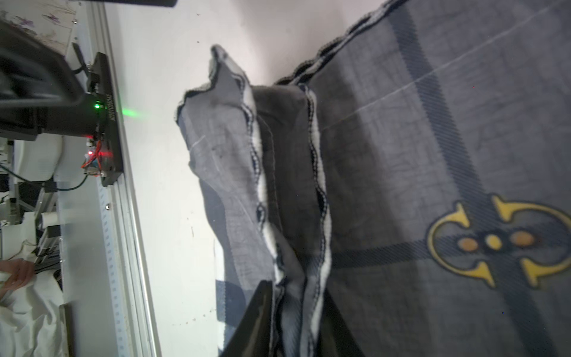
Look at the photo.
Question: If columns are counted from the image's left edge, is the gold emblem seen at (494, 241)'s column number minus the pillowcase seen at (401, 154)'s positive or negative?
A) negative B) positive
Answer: B) positive

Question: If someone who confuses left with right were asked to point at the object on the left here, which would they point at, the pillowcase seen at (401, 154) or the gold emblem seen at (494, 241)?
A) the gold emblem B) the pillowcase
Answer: A) the gold emblem

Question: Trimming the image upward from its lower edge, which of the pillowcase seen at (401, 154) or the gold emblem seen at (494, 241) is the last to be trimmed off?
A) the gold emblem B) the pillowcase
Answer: B) the pillowcase

